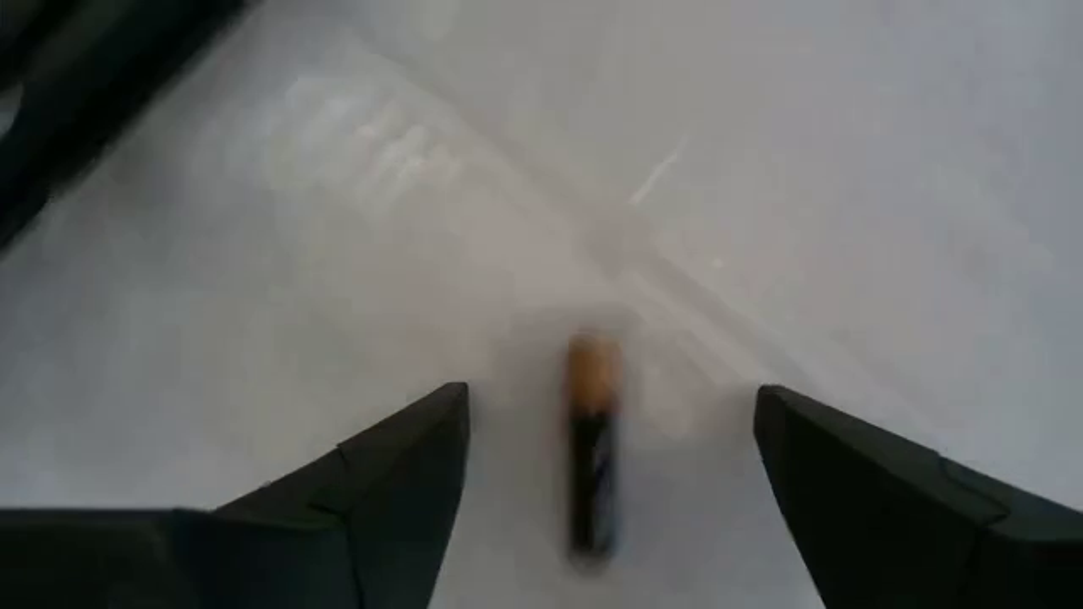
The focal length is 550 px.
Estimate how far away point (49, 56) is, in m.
0.111
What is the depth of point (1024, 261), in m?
0.120
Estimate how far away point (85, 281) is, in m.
0.124
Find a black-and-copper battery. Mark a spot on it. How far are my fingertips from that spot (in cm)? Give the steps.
Where the fingertips would meet: pixel (597, 406), depth ≈ 11.0 cm
Black-and-copper battery: pixel (593, 383), depth ≈ 11.8 cm
Ahead = object depth - fingertip depth = 11.8 - 11.0 = 0.8 cm
Right of the fingertips ≈ 0.0 cm
Down from the fingertips ≈ -0.3 cm
Distance = sqrt(ahead^2 + right^2 + down^2) = sqrt(0.8^2 + 0.0^2 + (-0.3)^2) = 0.9 cm
